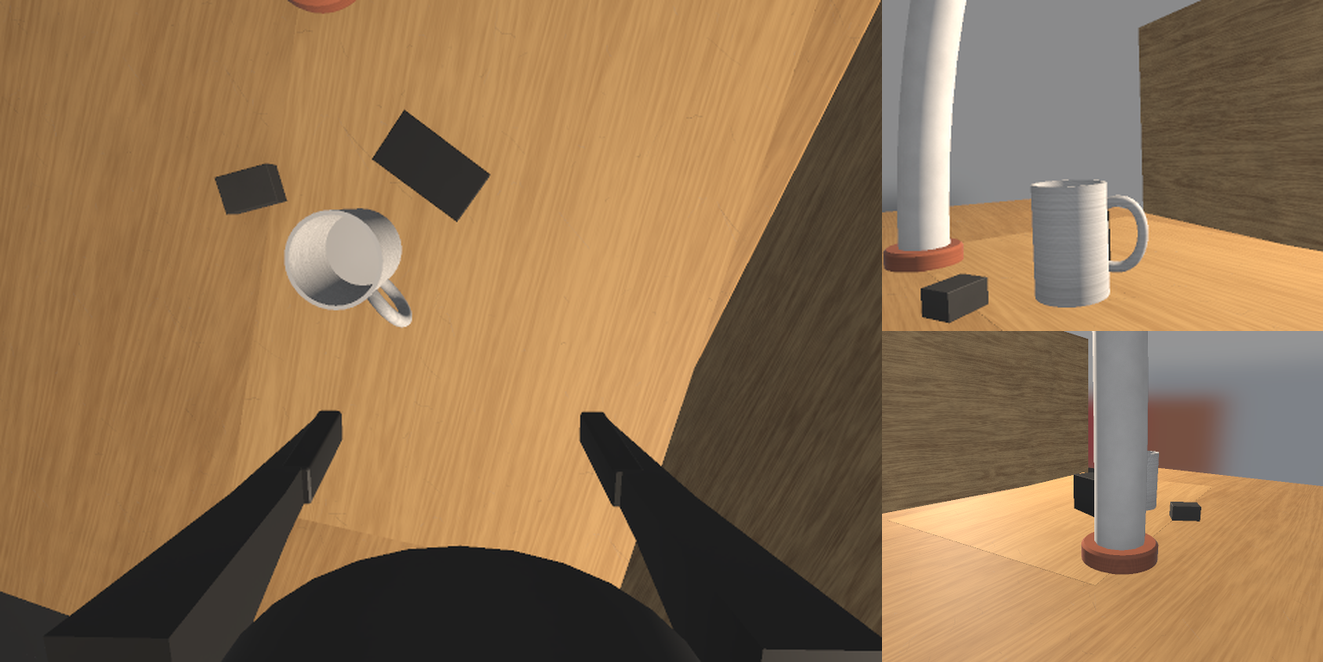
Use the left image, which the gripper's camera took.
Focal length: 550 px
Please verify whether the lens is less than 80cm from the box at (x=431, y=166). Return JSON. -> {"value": true}
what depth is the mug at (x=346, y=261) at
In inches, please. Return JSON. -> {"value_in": 18.7}
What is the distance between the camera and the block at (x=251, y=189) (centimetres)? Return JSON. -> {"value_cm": 44.7}
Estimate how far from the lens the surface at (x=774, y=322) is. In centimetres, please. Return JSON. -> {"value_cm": 80.7}
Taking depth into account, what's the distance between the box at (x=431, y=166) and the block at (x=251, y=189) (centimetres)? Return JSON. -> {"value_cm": 15.4}
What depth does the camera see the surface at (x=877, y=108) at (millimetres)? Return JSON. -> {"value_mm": 760}
